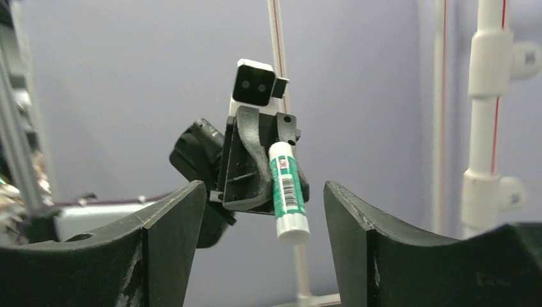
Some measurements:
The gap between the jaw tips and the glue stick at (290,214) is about 3.1 cm.
